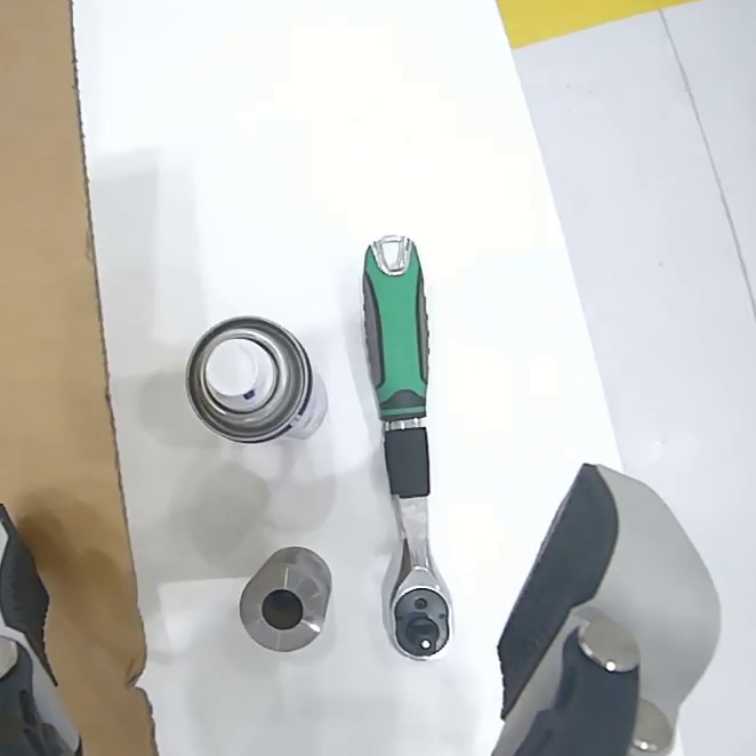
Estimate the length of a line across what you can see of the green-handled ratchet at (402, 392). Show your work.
Real size ≈ 19.6 cm
Edge pixels: (391, 235), (421, 658)
Size in the image = √((421 − 391)² + (658 − 235)²) = 424 px
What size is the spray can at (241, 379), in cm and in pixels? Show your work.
Real size ≈ 4.5 cm
Edge pixels: (186, 386), (313, 372)
Size in the image = √((313 − 186)² + (386 − 372)²) = 128 px
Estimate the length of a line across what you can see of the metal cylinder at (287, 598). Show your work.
Real size ≈ 3.6 cm
Edge pixels: (255, 572), (321, 627)
Size in the image = √((321 − 255)² + (627 − 572)²) = 86 px
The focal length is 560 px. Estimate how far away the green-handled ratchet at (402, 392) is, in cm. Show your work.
Distance = focal length × real size / size in the image = 560 × 19.6 / 424 = 25.9 cm
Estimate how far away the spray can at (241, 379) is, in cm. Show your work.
Distance = focal length × real size / size in the image = 560 × 4.5 / 128 = 19.7 cm
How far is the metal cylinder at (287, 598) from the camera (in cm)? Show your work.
Distance = focal length × real size / size in the image = 560 × 3.6 / 86 = 23.4 cm
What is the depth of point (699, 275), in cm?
83.7
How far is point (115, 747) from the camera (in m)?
0.135
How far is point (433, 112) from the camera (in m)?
0.272
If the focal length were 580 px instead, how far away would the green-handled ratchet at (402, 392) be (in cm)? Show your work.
Distance = focal length × real size / size in the image = 580 × 19.6 / 424 = 26.8 cm
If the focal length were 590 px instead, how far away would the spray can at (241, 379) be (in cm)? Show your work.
Distance = focal length × real size / size in the image = 590 × 4.5 / 128 = 20.7 cm
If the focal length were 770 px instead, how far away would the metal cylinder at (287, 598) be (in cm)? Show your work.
Distance = focal length × real size / size in the image = 770 × 3.6 / 86 = 32.2 cm
